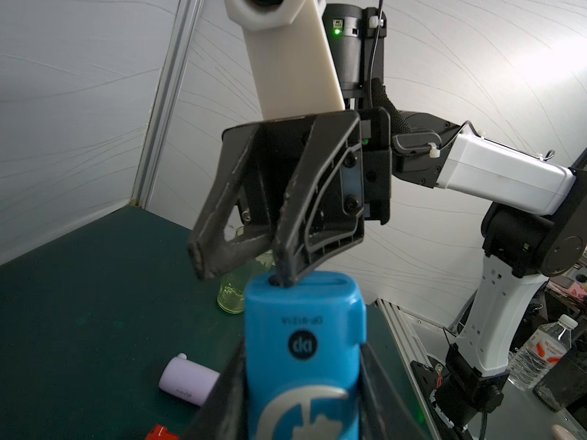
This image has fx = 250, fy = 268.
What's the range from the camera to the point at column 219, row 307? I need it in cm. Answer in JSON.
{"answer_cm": 47.2}

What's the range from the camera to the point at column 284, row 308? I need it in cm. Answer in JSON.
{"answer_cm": 7.1}

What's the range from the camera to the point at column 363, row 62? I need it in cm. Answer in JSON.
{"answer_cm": 18.1}

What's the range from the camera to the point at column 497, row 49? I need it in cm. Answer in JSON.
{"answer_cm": 51.2}

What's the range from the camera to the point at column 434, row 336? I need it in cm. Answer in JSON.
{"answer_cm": 71.1}

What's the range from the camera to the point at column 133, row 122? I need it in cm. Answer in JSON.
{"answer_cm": 53.3}

